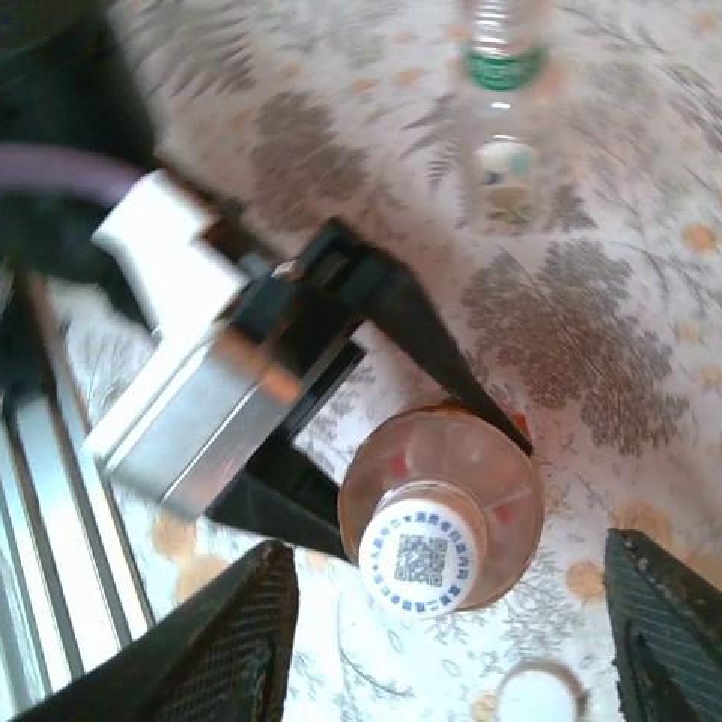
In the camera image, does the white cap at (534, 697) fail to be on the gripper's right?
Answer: no
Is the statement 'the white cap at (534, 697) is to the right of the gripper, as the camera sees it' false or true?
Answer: true
